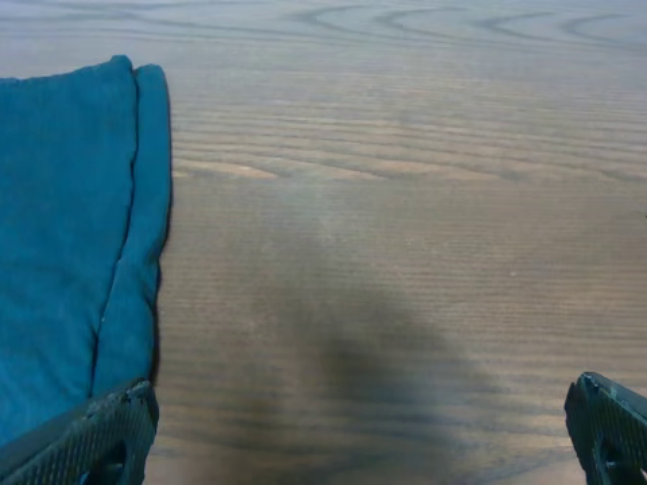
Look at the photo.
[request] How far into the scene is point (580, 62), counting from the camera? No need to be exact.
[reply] 41 centimeters
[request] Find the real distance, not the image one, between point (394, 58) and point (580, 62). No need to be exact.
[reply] 19 centimeters
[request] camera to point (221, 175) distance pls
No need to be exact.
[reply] 31 centimeters
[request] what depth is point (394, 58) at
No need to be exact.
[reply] 42 centimeters
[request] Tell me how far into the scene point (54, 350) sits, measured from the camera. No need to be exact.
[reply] 22 centimeters
